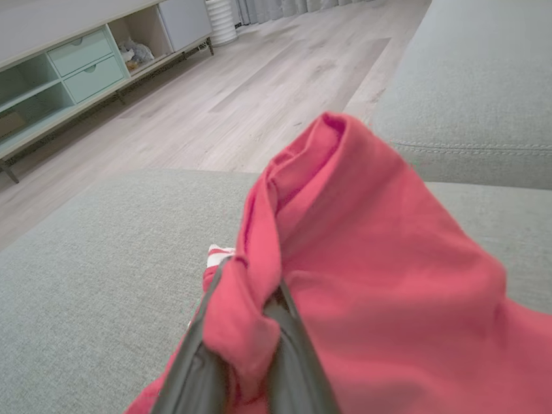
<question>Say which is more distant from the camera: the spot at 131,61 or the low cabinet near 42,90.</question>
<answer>the spot at 131,61</answer>
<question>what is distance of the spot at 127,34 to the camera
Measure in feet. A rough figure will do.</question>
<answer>~8 ft</answer>
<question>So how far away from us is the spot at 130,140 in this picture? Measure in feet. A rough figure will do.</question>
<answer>~5 ft</answer>
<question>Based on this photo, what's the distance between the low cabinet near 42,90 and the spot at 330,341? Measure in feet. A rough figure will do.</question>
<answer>~7 ft</answer>
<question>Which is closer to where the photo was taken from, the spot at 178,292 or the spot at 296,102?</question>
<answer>the spot at 178,292</answer>
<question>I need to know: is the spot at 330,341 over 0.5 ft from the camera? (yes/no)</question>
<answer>no</answer>
